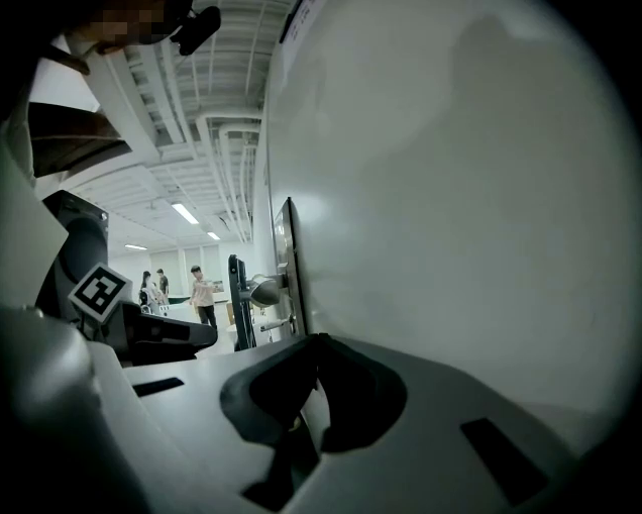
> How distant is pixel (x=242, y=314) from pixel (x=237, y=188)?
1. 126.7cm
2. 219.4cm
2
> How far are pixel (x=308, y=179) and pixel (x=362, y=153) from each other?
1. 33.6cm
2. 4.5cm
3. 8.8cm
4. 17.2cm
3
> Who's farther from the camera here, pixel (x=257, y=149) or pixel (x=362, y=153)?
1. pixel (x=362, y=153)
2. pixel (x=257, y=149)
2
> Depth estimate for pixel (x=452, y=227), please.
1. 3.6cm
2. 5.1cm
2
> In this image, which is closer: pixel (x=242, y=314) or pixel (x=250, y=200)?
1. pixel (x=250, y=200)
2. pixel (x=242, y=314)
2
